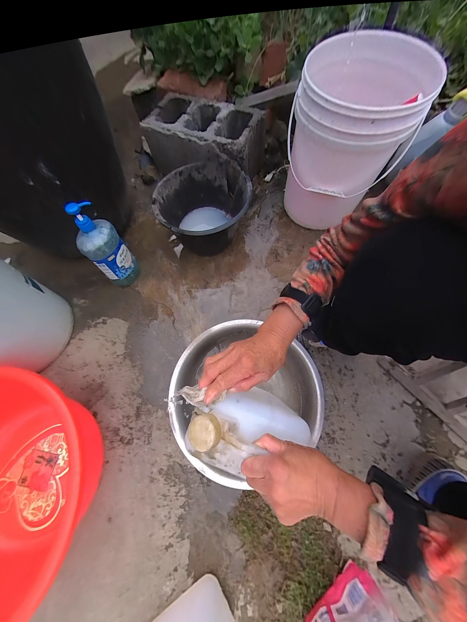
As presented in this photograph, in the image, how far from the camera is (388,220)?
0.23 meters

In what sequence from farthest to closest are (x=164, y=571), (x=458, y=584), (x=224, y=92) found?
1. (x=224, y=92)
2. (x=164, y=571)
3. (x=458, y=584)

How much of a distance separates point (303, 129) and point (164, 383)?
0.76 m

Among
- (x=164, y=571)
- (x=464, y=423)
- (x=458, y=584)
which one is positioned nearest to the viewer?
(x=458, y=584)

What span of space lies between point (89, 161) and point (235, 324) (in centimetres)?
53.4

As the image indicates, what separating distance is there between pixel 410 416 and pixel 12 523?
0.98m

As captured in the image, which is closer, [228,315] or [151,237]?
[228,315]

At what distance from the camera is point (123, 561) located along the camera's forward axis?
0.45 meters

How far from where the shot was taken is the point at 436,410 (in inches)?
20.53

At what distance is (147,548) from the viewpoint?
0.46m

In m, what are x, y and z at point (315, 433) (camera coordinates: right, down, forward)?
(0.181, 0.271, 0.454)

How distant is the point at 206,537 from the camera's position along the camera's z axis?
18.32 inches

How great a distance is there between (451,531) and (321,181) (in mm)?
679

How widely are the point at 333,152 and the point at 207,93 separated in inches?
20.57

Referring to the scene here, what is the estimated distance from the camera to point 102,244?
55.4 centimetres

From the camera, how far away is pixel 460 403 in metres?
0.50

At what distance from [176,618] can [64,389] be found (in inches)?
21.12

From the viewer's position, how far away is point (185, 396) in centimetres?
34.4

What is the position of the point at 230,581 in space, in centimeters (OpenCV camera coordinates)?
(-0.8, 58.2, 44.3)

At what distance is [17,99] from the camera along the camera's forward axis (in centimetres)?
35.4

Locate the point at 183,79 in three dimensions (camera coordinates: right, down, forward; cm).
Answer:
(-17.2, -79.1, 70.3)

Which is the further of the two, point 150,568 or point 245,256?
point 245,256

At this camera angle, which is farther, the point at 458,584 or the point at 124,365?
the point at 124,365
